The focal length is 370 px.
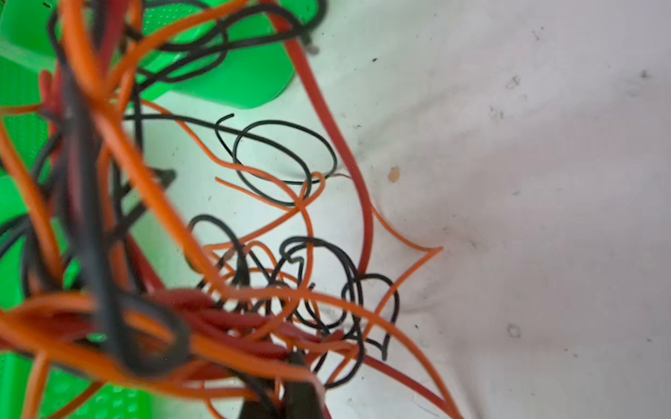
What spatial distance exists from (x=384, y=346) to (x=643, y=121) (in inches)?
5.03

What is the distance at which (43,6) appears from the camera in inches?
12.81

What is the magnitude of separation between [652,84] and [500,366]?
0.112m

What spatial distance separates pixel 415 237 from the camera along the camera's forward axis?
0.180m

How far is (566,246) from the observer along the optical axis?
0.507 ft

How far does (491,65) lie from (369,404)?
0.154 meters

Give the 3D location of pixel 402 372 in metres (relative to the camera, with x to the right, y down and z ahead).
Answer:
(0.027, 0.064, 0.172)

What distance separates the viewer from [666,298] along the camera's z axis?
14.1 centimetres

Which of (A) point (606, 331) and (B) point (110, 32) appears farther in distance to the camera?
(A) point (606, 331)

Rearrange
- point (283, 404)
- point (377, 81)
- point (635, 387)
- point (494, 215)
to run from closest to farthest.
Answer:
point (283, 404) → point (635, 387) → point (494, 215) → point (377, 81)

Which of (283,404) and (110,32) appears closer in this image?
(110,32)

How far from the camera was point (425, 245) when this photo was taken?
177 mm

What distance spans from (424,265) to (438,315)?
2.0 centimetres

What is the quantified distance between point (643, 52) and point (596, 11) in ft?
0.080

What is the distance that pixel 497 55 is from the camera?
17.7cm

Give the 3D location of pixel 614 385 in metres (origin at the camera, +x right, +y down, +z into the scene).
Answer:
(0.088, 0.052, 0.143)

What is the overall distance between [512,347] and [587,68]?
0.352 ft

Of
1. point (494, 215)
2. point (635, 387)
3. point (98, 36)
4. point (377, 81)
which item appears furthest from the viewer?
point (377, 81)

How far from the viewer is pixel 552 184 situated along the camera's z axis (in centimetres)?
16.0

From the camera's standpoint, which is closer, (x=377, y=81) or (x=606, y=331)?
(x=606, y=331)

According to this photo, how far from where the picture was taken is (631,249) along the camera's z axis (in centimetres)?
14.6

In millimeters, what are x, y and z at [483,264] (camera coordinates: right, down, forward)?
(59, 20, 165)

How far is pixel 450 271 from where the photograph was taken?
17.1 cm
